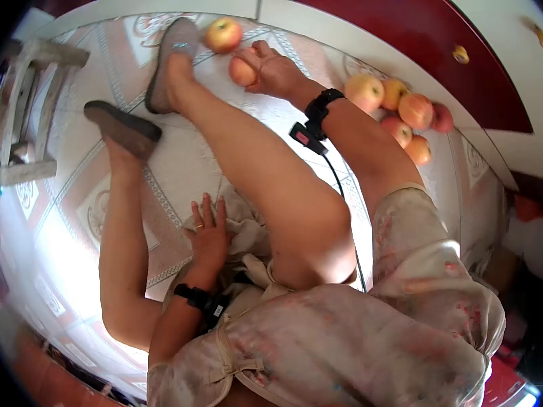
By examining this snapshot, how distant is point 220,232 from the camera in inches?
17.44

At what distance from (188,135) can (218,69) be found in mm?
171

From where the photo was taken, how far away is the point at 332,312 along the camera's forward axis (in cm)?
17.5

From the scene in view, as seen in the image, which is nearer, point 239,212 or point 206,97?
point 206,97

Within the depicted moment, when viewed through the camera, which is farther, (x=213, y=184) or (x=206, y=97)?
(x=213, y=184)

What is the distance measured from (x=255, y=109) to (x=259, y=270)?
1.151 ft

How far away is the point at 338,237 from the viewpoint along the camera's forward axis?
260mm

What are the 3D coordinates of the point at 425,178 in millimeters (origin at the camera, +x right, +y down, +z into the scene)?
(483, -78, 527)

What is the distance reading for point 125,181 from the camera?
35.1cm

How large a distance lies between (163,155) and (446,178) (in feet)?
2.915

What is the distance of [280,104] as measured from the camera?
0.443 metres

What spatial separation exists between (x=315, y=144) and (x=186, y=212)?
1.131 ft

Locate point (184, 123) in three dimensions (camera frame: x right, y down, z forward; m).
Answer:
(-0.207, -0.187, 0.436)

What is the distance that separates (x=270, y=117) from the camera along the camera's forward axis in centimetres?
44.8

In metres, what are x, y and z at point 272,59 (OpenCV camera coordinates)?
(-0.002, -0.261, 0.314)

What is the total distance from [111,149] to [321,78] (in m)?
0.504

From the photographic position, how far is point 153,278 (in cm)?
52.0

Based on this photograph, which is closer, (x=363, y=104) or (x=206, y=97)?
(x=206, y=97)

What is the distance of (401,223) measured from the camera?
16.9 centimetres

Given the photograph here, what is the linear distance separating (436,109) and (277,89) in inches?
18.55

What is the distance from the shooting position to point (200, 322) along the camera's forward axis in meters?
0.310
